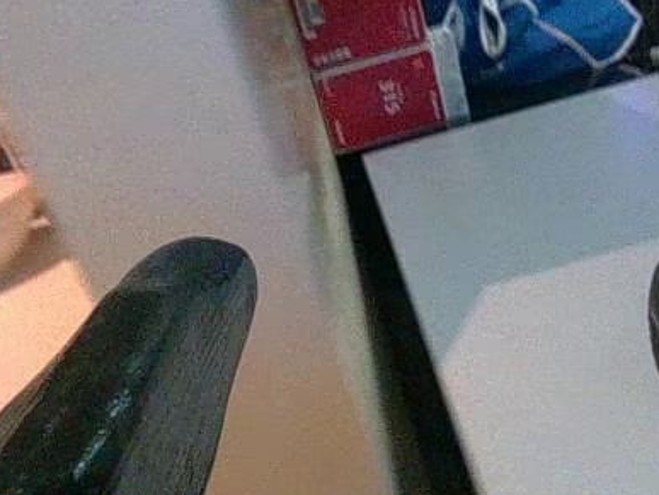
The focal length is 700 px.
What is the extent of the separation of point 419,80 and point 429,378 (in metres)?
0.493

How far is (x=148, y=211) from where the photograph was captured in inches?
10.34

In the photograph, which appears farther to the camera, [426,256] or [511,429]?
[426,256]

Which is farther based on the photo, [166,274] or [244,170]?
[244,170]

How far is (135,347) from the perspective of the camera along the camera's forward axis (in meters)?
0.073

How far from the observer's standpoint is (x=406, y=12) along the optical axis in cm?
80.7

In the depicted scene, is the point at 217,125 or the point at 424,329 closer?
the point at 217,125

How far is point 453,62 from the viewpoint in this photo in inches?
33.09

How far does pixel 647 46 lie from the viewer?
107.2cm

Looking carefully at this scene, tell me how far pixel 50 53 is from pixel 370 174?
0.543 metres

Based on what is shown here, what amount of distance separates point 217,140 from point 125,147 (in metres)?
0.032

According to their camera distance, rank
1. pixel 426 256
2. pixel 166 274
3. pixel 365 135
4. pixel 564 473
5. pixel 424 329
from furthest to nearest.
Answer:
pixel 365 135, pixel 426 256, pixel 424 329, pixel 564 473, pixel 166 274

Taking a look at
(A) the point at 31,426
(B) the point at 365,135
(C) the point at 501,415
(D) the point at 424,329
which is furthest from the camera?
(B) the point at 365,135

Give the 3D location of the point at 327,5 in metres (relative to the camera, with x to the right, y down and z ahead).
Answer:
(-0.001, -0.284, 0.800)

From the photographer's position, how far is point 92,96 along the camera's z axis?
24.5 cm

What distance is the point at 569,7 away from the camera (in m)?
0.873

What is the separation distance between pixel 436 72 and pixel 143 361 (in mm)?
809

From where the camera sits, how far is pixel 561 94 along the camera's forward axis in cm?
89.6

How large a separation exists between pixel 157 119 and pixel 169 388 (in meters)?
0.191

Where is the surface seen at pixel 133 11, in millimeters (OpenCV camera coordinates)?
(-65, -79, 234)

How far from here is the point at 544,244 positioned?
50.6cm

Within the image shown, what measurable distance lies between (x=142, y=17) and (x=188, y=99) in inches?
1.20

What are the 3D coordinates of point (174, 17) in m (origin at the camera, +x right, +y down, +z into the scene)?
(-0.052, -0.078, 0.235)
